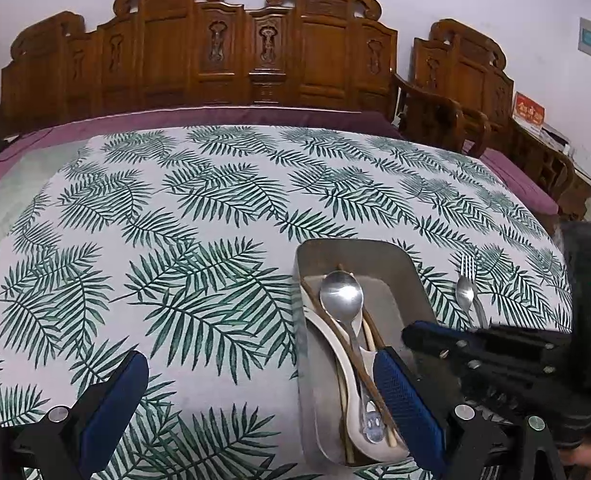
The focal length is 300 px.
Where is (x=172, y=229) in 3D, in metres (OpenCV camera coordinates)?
(-0.158, -0.016, 0.358)

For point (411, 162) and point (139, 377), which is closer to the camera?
point (139, 377)

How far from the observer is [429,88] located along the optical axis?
124.1 cm

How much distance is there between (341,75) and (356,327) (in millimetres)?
1248

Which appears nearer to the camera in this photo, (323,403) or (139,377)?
(139,377)

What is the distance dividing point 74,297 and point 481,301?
50.2 cm

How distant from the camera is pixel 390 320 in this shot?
291 mm

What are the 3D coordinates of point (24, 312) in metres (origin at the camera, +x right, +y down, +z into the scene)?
(-0.312, 0.075, 0.224)

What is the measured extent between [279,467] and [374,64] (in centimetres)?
146.0

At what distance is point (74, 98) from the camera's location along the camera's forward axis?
1023mm

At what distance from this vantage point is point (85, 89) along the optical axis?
1.019 meters

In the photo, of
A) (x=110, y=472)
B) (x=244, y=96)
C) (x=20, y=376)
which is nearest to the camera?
(x=110, y=472)

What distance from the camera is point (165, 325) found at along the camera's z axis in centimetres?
25.3

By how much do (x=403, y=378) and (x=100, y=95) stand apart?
1.543 metres

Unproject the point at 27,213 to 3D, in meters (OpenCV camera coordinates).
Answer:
(-0.463, -0.063, 0.355)

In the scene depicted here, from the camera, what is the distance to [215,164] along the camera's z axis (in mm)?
499

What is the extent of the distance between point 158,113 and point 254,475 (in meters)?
1.280

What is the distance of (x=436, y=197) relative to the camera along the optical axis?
0.519m

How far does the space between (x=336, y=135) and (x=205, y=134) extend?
0.304 m

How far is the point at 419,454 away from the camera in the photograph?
6.7 centimetres

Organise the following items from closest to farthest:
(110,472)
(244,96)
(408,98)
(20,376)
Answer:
(110,472)
(20,376)
(408,98)
(244,96)

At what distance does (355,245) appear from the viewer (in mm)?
301

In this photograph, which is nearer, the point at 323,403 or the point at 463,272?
the point at 323,403
